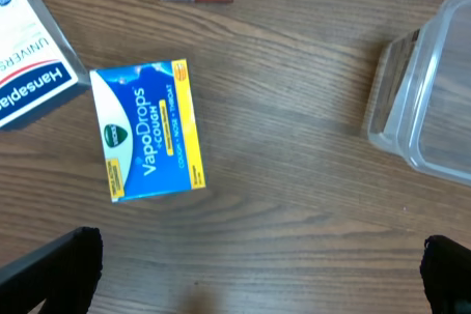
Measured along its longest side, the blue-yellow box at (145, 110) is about 4.3 in.
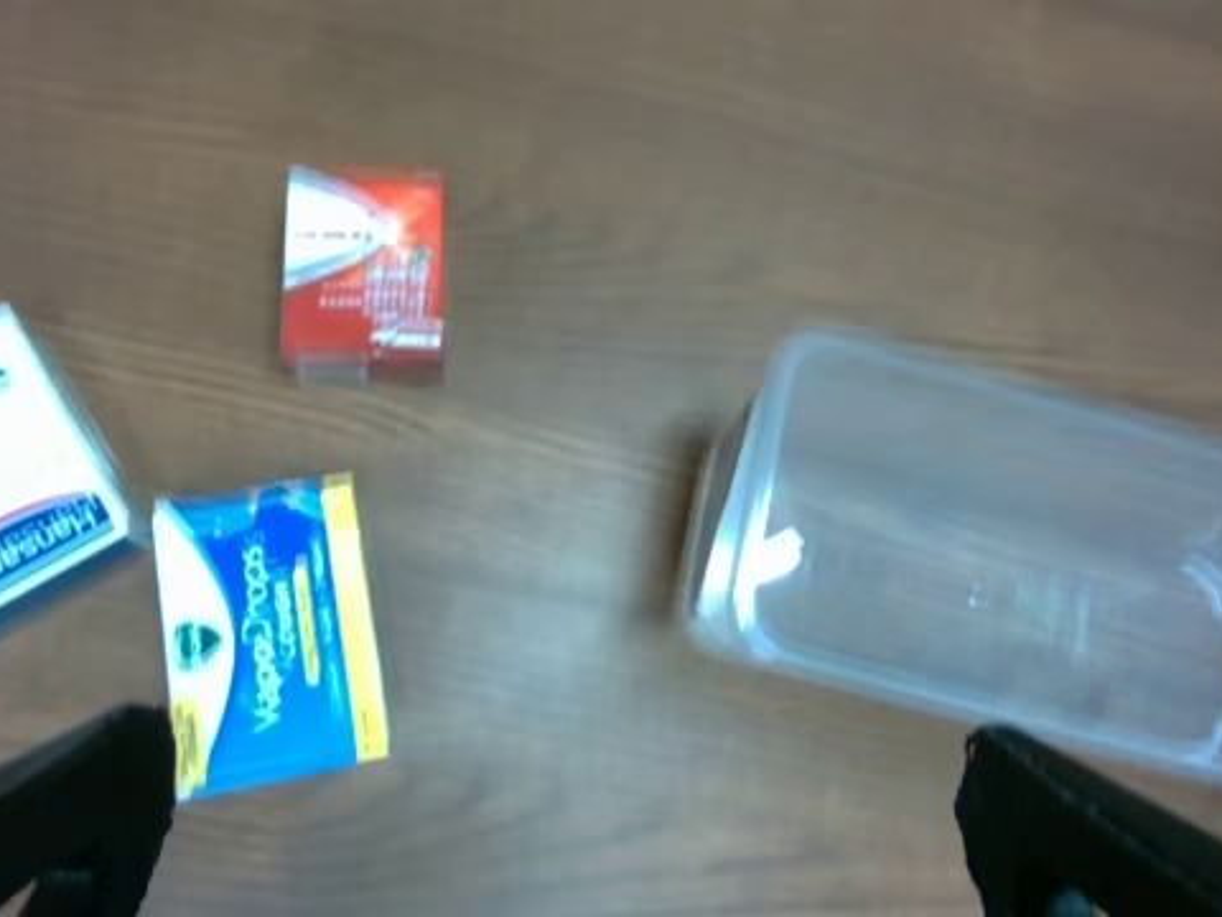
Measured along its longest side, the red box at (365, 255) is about 4.0 in.
